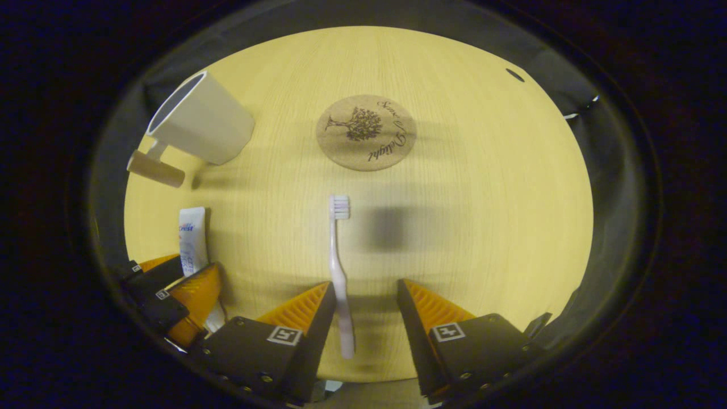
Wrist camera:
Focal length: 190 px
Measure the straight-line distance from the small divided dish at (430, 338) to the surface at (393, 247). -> The camera can't see the small divided dish from here.
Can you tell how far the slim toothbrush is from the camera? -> about 14.8 cm
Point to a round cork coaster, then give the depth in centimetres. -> (366, 132), 16.7 cm
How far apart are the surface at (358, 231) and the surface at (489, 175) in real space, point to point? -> about 14.7 cm
